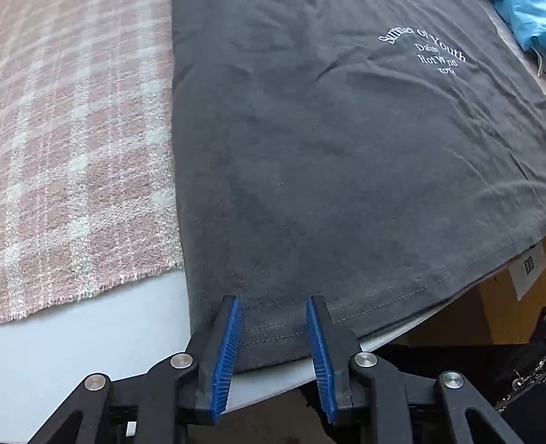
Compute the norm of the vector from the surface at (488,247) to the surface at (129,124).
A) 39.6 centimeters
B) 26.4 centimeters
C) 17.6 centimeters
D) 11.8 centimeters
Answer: B
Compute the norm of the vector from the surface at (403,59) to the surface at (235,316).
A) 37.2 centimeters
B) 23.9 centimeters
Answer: B
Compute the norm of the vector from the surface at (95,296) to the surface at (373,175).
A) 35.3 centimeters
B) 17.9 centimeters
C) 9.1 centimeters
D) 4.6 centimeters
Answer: B
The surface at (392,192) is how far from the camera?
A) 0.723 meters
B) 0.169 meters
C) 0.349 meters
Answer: B
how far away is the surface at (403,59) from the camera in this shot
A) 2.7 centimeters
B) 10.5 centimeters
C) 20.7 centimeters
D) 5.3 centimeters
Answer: C
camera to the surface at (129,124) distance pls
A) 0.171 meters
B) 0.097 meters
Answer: A
